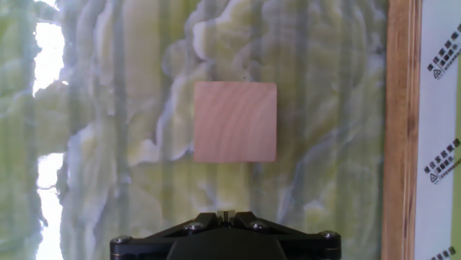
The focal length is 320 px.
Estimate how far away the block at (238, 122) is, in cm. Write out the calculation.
True size: about 4.9 cm
Edge pixels: (194, 122), (276, 122)
Size in pixels = 276 - 194 = 82 px
Depth = focal length * true size / size in pixels = 320 * 4.9 / 82 = 19.1 cm
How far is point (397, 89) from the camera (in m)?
0.28
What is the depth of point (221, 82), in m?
0.19
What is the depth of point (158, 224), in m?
0.30
